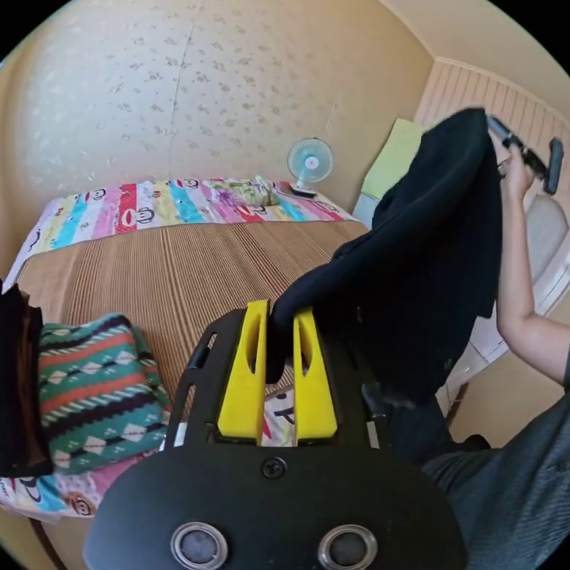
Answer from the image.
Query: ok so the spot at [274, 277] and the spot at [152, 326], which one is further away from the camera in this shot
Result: The spot at [274, 277]
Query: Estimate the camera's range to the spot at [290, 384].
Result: 16.4 inches
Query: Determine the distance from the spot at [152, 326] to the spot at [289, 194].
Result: 51.4 inches
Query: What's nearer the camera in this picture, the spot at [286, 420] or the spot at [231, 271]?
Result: The spot at [286, 420]
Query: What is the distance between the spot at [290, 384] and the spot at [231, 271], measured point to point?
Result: 16.1 inches
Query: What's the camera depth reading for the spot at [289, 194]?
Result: 56.8 inches
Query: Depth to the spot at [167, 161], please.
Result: 43.1 inches
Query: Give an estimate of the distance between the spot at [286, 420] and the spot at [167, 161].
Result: 59.7 inches
